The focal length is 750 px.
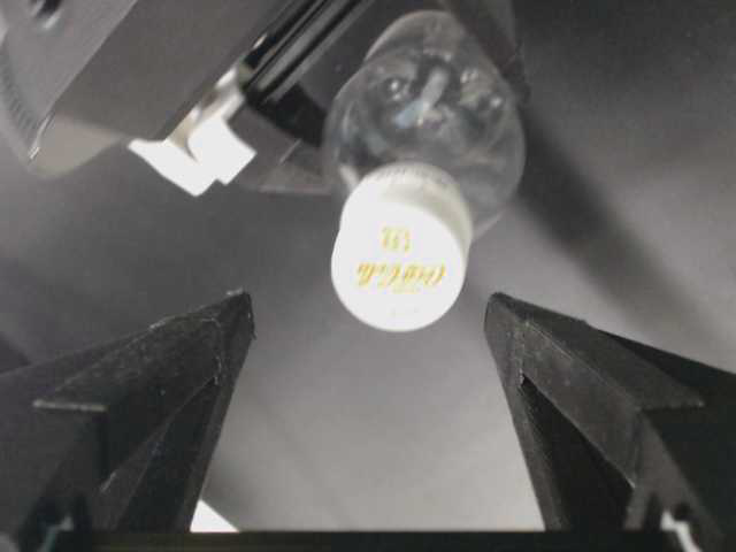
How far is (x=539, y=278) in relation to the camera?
14.33 inches

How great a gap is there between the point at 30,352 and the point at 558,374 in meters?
0.38

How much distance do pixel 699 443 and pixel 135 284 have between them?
1.171ft

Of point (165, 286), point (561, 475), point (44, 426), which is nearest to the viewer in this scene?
point (44, 426)

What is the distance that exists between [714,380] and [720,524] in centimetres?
2.7

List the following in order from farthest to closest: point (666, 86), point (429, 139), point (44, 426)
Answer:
point (666, 86) → point (429, 139) → point (44, 426)

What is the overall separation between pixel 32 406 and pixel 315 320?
30.2 centimetres

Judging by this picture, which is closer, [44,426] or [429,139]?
[44,426]

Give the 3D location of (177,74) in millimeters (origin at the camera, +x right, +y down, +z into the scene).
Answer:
(-39, -45, 156)

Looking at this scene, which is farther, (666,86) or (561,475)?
(666,86)

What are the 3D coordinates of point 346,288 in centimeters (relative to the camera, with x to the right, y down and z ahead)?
(-0.4, 0.0, 16.8)

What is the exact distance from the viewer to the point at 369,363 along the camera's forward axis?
39.9 centimetres

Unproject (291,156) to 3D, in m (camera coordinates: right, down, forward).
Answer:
(-0.025, -0.044, 0.255)

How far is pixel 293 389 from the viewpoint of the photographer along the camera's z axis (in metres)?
0.41

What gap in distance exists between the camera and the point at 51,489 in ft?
0.27

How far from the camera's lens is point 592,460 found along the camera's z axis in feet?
0.40

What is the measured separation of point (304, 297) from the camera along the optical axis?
0.39 m

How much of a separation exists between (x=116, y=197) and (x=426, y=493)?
0.24 m

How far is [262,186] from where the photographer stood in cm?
26.1

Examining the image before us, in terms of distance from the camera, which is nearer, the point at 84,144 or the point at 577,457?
the point at 577,457

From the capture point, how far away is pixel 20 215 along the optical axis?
391 millimetres

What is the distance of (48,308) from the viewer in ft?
1.36

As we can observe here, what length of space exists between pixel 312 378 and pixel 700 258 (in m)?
0.20
